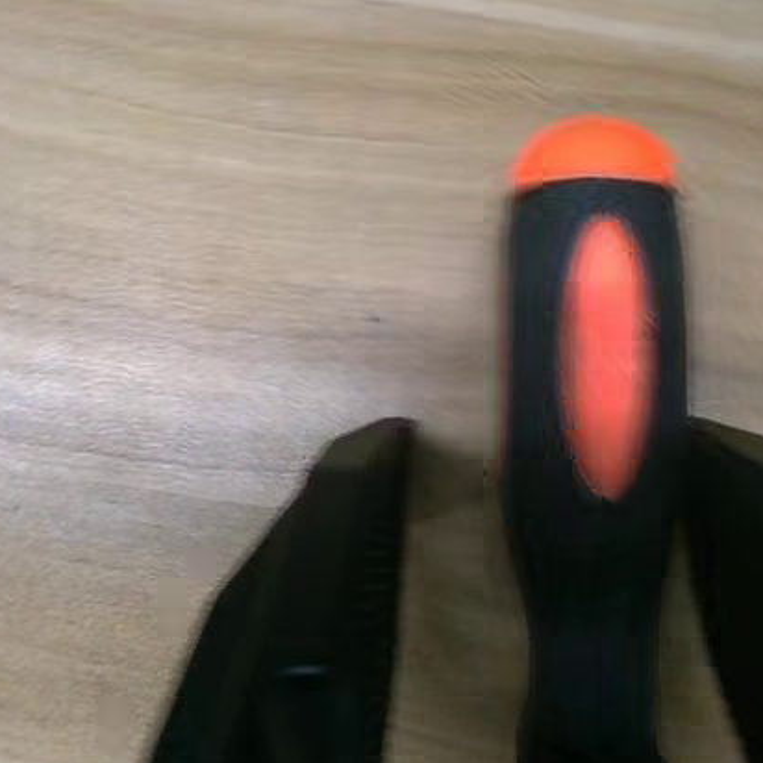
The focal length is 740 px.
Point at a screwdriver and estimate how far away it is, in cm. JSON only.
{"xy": [593, 463], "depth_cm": 8.6}
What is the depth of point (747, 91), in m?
0.114
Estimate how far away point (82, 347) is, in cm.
10.9
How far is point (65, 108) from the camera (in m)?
0.113
